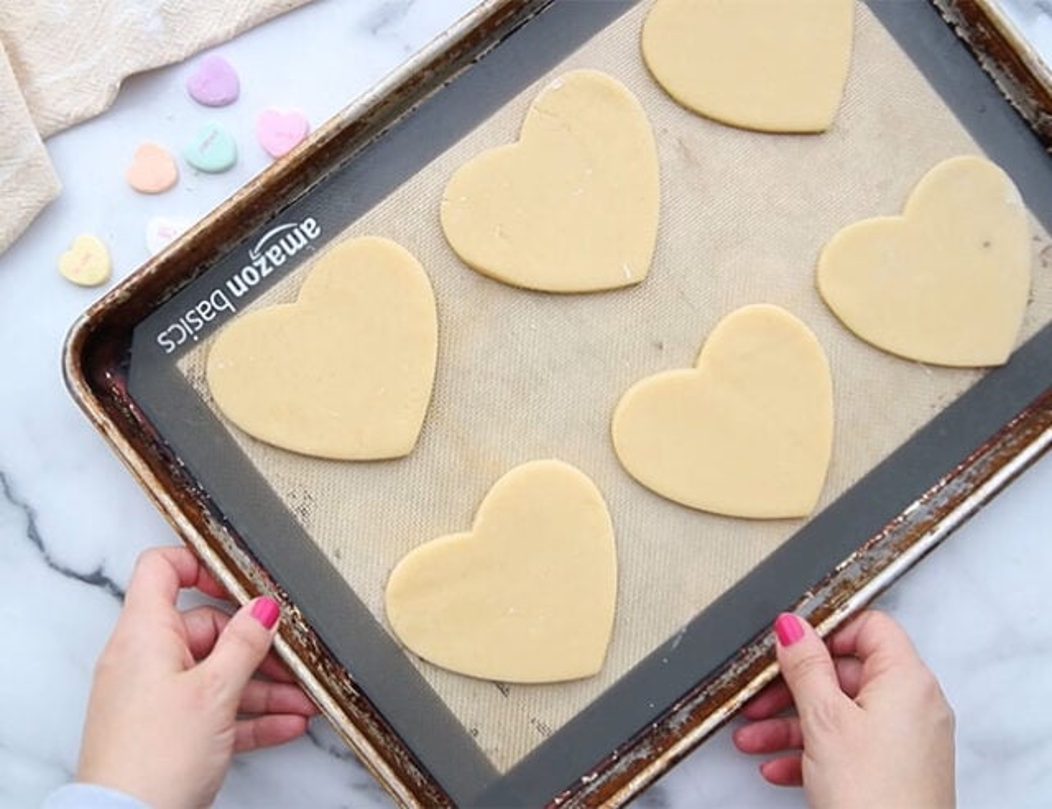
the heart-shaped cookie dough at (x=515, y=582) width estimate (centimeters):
10.5
